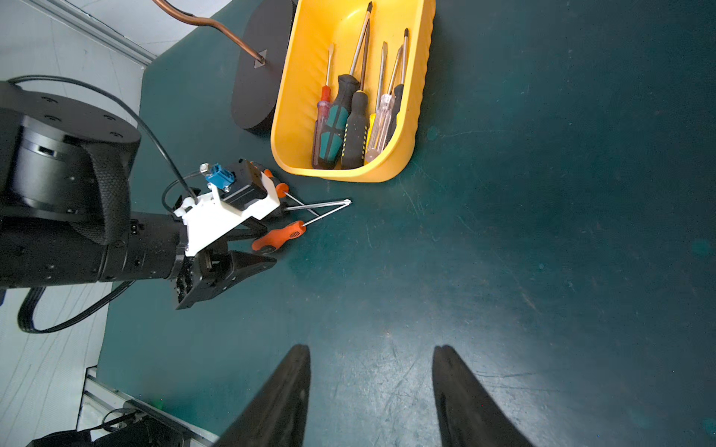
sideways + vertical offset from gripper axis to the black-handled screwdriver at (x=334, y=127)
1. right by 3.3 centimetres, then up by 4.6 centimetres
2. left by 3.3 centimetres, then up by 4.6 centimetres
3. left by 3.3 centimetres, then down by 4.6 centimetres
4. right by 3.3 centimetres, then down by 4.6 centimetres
2

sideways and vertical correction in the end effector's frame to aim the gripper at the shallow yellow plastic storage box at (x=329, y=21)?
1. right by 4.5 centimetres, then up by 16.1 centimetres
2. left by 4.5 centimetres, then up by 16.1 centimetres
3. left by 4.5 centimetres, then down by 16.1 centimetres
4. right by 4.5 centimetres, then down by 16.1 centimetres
2

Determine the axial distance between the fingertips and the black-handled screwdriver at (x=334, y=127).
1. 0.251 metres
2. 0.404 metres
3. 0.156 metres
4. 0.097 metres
1

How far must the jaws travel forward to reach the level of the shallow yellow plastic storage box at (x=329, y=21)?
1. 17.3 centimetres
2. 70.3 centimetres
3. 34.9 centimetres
3

